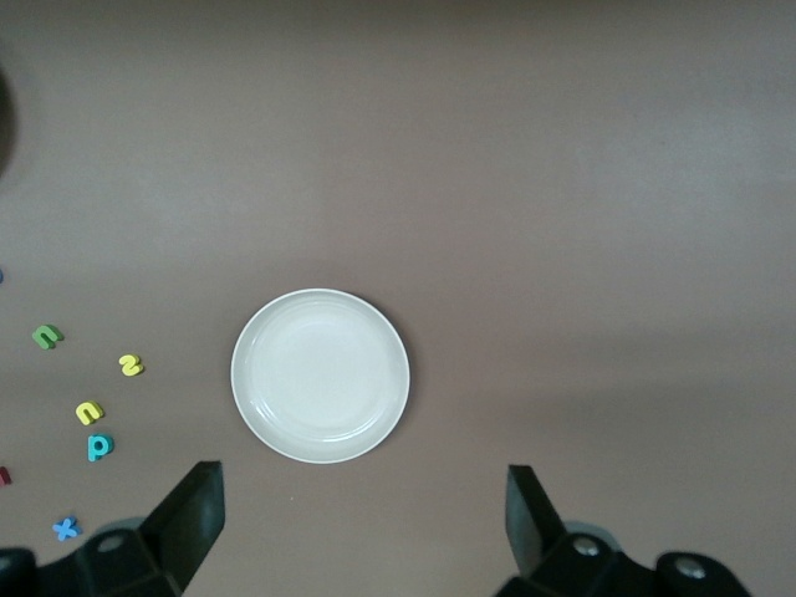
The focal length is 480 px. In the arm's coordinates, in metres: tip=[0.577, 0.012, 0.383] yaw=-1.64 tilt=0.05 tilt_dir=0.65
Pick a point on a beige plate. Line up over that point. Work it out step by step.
Beige plate: pixel (320, 374)
Spot straight below the gripper: (400, 327)
Error right in the picture ≈ -0.092 m
Error up in the picture ≈ -0.055 m
Picture right, in the arm's axes = (cos(yaw), sin(yaw)) = (cos(-1.64), sin(-1.64)) = (-0.069, -0.998)
Picture up, in the arm's axes = (-sin(yaw), cos(yaw)) = (0.998, -0.069)
Move = error right × picture right + error up × picture up = -0.092 × (-0.069, -0.998) + (-0.055) × (0.998, -0.069) = (-0.049, 0.096) m
New position = tip + move = (0.577, 0.012) + (-0.049, 0.096) = (0.528, 0.108) m
Distance to move = √((-0.049)² + 0.096²) = 0.108 m
Lined up before the move (within 0.02 m)? 0.108 ≥ 0.02, so no
